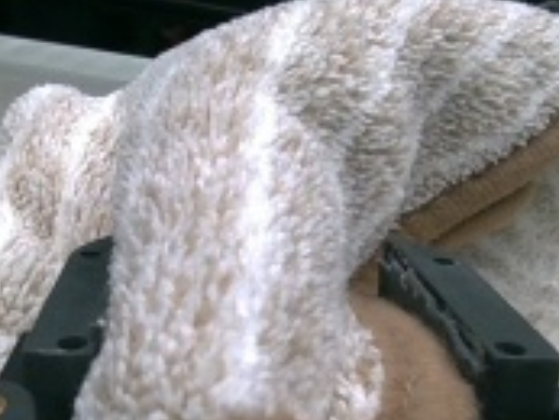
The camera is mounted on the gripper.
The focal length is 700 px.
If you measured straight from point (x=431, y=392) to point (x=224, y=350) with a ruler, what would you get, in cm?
2.5
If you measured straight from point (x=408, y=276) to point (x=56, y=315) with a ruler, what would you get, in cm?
5.1
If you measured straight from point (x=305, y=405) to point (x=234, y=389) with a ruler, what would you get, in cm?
0.8
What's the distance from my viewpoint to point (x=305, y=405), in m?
0.075
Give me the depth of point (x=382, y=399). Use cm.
8.1
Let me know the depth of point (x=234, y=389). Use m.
0.072
